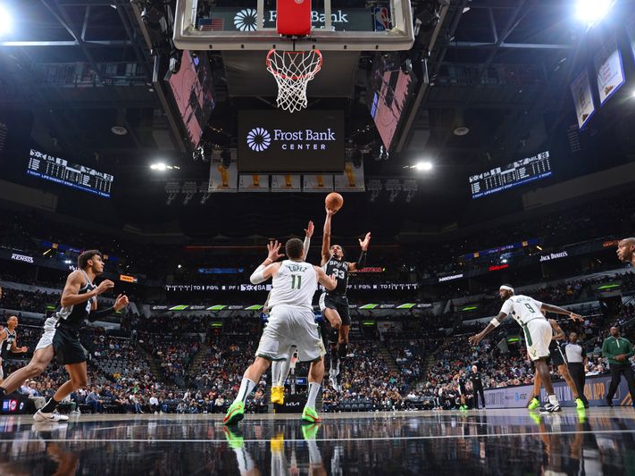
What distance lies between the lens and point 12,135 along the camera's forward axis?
72.0 ft

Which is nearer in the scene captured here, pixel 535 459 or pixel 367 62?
pixel 535 459

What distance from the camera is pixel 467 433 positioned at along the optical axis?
11.6ft

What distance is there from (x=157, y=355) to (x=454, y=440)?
29143 mm

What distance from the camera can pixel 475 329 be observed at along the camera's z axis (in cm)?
3019

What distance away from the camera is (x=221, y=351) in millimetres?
30279

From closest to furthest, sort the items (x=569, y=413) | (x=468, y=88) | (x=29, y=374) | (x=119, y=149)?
(x=29, y=374)
(x=569, y=413)
(x=468, y=88)
(x=119, y=149)

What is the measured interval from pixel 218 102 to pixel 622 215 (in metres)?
24.3

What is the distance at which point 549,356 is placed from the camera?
7756 mm

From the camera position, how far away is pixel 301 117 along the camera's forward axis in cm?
1552

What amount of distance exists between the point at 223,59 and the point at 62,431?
11.9 meters

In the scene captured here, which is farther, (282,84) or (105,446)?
(282,84)

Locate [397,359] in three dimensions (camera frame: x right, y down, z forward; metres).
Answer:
(5.34, 8.09, 30.42)

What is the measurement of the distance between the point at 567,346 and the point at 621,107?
13097 mm

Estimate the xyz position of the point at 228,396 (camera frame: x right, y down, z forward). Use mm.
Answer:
(-4404, 7781, 22304)

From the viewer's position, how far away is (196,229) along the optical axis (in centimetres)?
3298

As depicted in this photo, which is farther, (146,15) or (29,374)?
(146,15)

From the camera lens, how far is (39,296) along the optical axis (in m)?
27.8

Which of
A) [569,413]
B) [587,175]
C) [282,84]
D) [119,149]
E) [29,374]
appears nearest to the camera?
[29,374]

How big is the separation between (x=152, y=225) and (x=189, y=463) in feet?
119

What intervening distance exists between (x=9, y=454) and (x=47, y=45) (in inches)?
548

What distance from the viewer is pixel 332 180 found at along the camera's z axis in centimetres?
2060

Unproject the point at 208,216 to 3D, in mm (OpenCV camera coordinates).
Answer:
(-7470, -1470, 30991)
